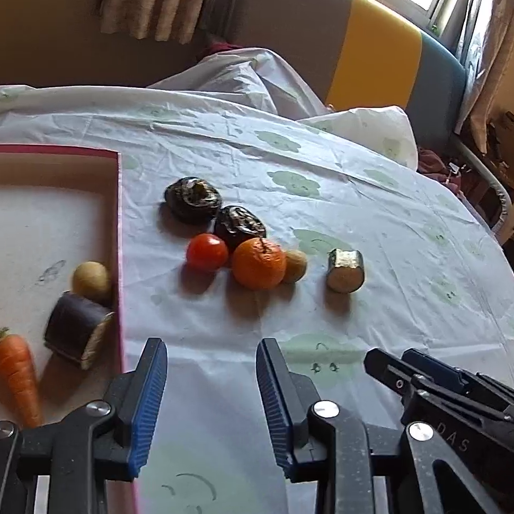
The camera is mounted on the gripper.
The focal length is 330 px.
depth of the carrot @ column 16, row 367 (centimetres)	14
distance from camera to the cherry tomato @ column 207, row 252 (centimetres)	23
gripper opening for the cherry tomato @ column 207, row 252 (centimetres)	3
